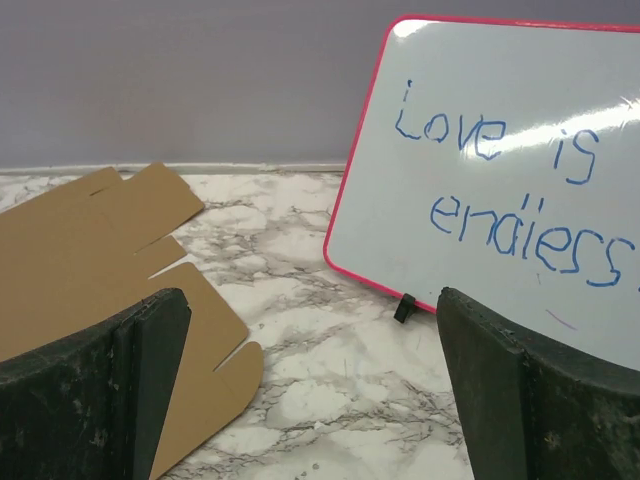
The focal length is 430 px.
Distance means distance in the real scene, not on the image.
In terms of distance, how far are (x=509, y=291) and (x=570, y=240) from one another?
71 millimetres

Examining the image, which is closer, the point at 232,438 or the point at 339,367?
the point at 232,438

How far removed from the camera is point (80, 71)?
2.185ft

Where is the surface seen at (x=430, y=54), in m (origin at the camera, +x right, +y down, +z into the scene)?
(0.118, -0.198, 0.460)

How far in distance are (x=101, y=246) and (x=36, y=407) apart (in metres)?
0.616

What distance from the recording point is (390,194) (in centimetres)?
48.4

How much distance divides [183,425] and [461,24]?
490 mm

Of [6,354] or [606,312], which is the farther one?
[6,354]

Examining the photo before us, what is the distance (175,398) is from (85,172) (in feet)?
1.686

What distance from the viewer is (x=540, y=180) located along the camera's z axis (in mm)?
400

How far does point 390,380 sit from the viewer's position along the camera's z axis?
43.4 centimetres

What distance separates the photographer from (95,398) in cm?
9.1

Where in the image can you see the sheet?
(189, 325)

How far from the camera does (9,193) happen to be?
756 millimetres

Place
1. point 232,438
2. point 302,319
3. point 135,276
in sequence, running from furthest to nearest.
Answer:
point 135,276, point 302,319, point 232,438

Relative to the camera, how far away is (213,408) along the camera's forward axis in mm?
431

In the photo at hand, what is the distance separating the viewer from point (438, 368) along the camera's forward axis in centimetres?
43.8

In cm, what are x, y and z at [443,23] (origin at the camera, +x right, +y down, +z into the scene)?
(13.0, -22.7, 45.3)
